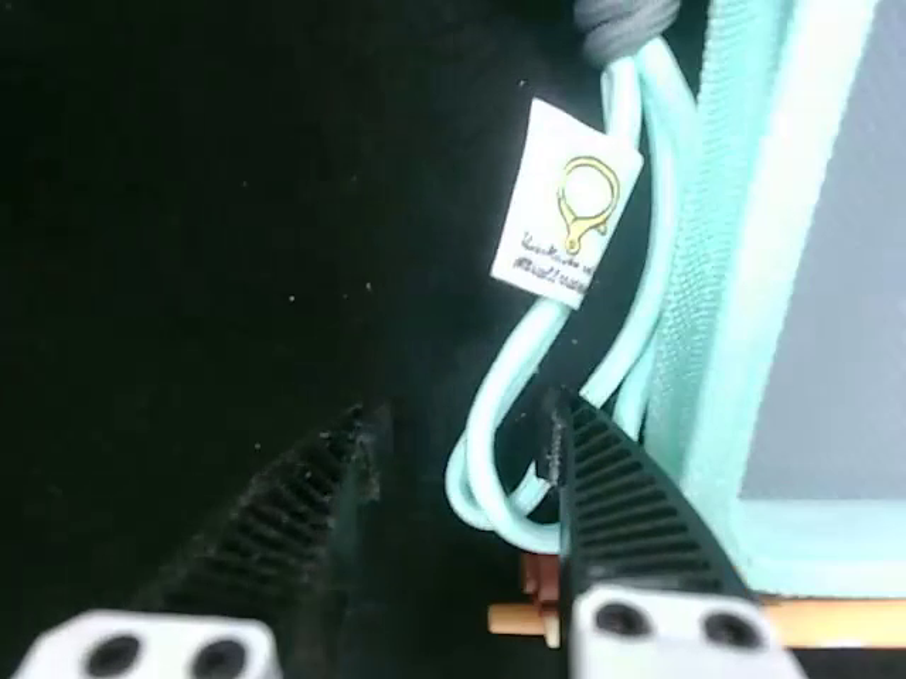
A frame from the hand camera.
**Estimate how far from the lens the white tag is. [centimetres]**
about 9.9 cm

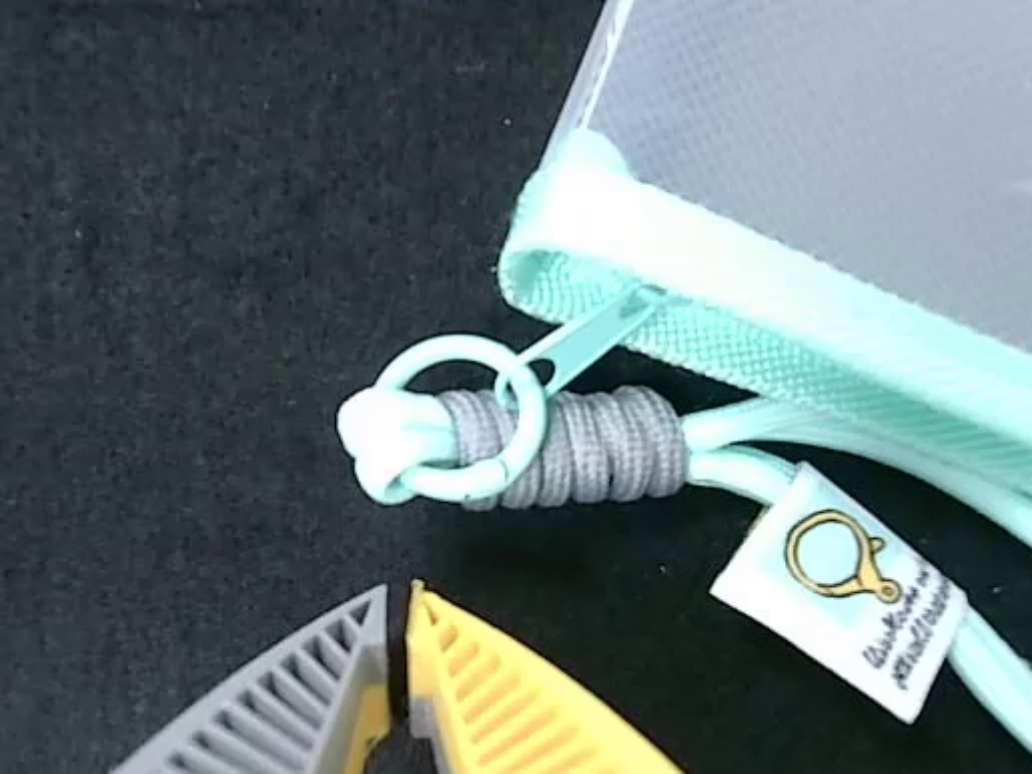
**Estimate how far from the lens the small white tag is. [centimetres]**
about 12.3 cm

